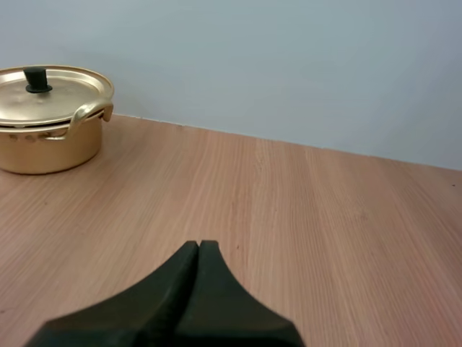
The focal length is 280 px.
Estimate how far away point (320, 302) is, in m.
0.244
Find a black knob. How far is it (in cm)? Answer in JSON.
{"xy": [36, 74], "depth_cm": 32.3}
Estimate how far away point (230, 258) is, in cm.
27.1
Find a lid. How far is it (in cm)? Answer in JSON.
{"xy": [39, 95], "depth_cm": 33.0}
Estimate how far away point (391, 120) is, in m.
0.448
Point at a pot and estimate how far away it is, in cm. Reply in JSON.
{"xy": [55, 106], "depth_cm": 31.8}
